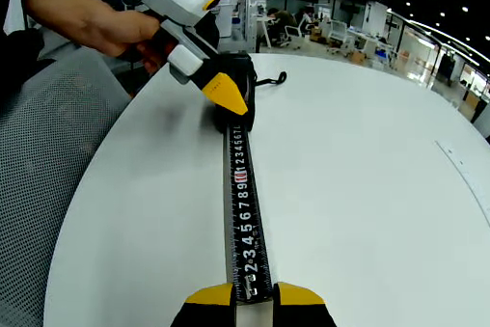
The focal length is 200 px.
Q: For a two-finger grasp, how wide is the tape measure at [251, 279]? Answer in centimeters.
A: approx. 2.4 cm
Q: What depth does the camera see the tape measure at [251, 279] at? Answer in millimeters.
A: approx. 110 mm
